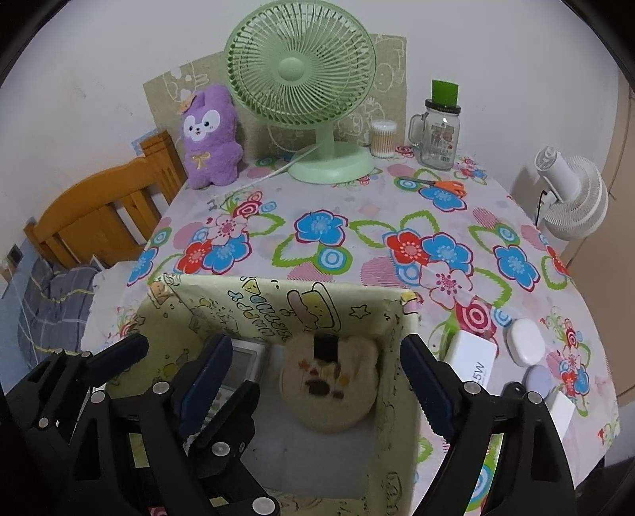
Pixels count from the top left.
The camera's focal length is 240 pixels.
> How far does the camera sit from the spot at [141, 323]? Reply in plain English.
The spot at [141, 323] lies at roughly 14.9 centimeters from the camera.
> which of the spot at [176, 192] and the spot at [348, 239] does the camera see from farther away
Reply in plain English.
Of the spot at [176, 192] and the spot at [348, 239], the one farther from the camera is the spot at [176, 192].
> Depth reading at the spot at [451, 232]? Reply in plain English.
Relative to the camera, the spot at [451, 232] sits at a depth of 30.4 centimeters.
> From where this photo was taken, how far away is the spot at [355, 312]? Reply in plain English.
The range from the camera to the spot at [355, 312] is 15.5 centimeters.
